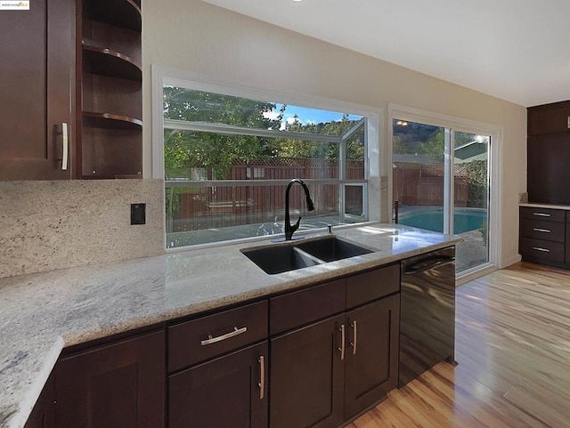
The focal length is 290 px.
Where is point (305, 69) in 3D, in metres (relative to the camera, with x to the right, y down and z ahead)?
(0.16, -1.13, 2.25)

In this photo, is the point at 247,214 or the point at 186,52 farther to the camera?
the point at 247,214

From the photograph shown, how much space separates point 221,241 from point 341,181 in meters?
1.26

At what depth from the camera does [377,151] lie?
275cm

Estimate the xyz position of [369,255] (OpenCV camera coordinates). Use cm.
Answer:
(49, 24, 165)

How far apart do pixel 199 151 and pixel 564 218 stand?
5.13 meters

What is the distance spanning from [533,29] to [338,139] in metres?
1.63

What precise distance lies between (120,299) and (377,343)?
1.34 m

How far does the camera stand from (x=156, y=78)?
1660 millimetres

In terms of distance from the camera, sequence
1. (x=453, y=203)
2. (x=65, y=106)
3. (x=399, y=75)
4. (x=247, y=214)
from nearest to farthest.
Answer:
(x=65, y=106) → (x=247, y=214) → (x=399, y=75) → (x=453, y=203)

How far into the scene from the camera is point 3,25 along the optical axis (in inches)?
37.0

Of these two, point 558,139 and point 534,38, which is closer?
point 534,38

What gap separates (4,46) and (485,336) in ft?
11.5

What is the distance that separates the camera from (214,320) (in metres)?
1.08

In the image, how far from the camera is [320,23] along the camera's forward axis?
2076mm

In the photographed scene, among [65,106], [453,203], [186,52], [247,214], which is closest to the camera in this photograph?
[65,106]

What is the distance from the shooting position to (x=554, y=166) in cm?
447

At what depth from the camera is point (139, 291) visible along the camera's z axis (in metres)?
1.14

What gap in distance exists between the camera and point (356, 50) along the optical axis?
249 centimetres

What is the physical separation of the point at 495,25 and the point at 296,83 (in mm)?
1523

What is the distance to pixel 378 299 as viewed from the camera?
1.62 metres

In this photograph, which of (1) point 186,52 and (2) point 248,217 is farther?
(2) point 248,217

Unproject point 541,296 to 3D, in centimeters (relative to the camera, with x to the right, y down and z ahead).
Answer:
(298, 96, 332)
